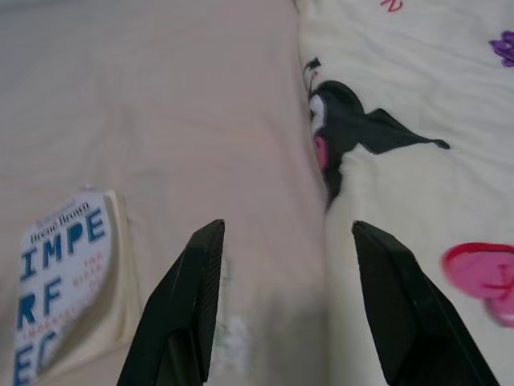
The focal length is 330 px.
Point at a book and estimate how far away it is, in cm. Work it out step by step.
Pixel: (79, 303)
Endpoints: (76, 365), (85, 191)
Apparent size = sqrt((85 - 76)**2 + (365 - 191)**2) = 174 px
Actual size ~ 20.2 cm
Depth = focal length * actual size / apparent size = 330 * 20.2 / 174 = 38.3 cm
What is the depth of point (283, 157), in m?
0.427
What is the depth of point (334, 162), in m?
0.363
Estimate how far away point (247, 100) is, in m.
0.500
